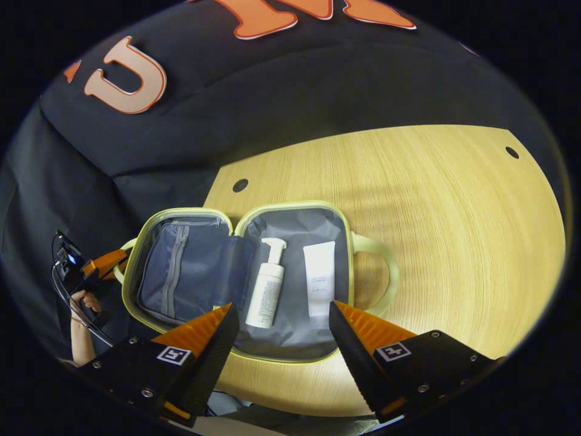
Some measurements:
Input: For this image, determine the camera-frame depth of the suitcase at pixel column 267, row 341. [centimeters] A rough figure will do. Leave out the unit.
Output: 26
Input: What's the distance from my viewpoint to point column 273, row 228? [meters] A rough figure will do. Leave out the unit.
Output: 0.38
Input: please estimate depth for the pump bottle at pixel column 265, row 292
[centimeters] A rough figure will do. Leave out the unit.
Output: 29
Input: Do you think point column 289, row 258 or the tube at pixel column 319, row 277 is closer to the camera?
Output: tube at pixel column 319, row 277
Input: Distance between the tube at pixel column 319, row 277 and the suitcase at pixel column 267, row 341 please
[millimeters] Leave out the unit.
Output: 154
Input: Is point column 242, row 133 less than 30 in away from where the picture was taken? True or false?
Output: True.
